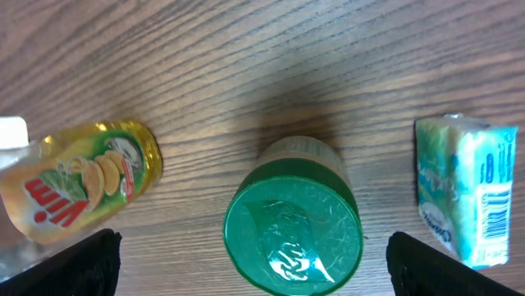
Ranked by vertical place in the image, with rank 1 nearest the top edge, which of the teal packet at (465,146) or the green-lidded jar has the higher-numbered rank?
The green-lidded jar.

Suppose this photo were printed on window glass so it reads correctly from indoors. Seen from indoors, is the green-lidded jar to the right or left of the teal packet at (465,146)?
Left.

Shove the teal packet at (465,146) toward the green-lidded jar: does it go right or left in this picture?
Left.

